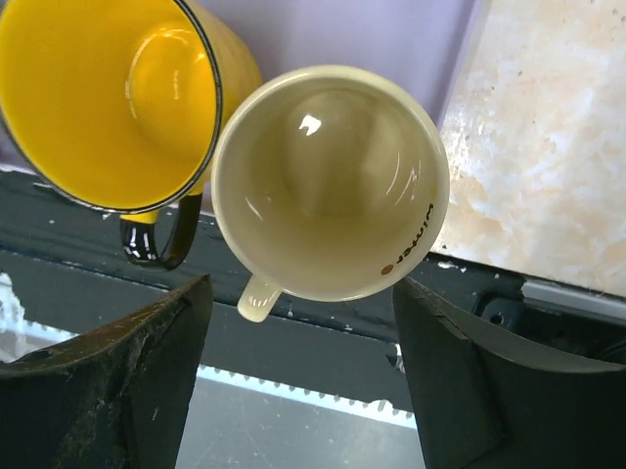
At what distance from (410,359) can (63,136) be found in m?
0.165

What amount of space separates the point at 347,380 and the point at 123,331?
0.654ft

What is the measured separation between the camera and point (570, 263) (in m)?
0.225

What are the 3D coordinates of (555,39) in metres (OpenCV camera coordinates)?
(0.121, -0.099, 0.190)

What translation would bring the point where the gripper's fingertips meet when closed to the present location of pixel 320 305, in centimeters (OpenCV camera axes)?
(0.9, 2.4, 10.1)

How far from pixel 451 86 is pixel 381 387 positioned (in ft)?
0.638

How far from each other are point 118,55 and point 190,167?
64 mm

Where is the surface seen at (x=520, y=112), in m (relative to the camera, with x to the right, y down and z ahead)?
(0.111, -0.067, 0.202)

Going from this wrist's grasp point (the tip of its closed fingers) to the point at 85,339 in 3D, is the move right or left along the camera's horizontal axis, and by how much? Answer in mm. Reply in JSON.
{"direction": "left", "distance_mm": 50}

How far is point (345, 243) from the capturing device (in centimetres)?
17.5

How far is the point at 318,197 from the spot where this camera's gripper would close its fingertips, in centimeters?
8.0

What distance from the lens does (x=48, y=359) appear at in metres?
0.076

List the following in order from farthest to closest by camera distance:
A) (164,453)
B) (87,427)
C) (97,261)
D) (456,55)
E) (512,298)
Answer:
(97,261) > (512,298) > (456,55) > (164,453) > (87,427)

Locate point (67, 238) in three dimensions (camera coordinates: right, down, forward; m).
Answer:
(-0.164, 0.001, 0.252)

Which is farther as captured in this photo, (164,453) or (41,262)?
(41,262)

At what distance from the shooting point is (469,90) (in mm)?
201

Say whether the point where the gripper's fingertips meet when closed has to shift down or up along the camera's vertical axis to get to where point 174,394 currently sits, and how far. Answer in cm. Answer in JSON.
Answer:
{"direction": "down", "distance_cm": 2.4}

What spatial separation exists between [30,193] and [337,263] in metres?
0.216

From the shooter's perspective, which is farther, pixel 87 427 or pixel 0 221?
pixel 0 221

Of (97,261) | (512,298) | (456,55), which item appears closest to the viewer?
(456,55)

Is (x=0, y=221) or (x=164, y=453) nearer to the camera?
(x=164, y=453)

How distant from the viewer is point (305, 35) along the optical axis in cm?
19.9

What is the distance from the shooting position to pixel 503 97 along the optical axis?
0.201 metres

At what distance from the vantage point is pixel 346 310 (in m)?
0.248

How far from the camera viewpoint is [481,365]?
77 millimetres

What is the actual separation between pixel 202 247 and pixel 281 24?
13.7cm

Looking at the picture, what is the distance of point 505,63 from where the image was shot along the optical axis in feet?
0.642
